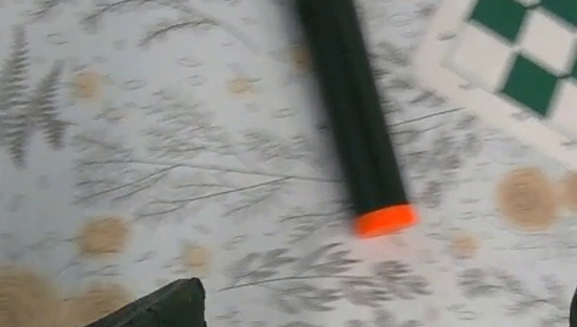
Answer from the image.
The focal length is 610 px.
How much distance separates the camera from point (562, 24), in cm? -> Approximately 39.4 centimetres.
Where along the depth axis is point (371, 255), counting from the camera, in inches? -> Its depth is about 12.8 inches.
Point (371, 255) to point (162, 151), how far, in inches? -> Around 4.8 inches.
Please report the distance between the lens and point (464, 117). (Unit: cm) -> Roughly 36.1 centimetres.
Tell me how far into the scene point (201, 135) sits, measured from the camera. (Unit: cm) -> Looks like 33.7 centimetres.
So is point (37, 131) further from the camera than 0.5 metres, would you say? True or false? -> False
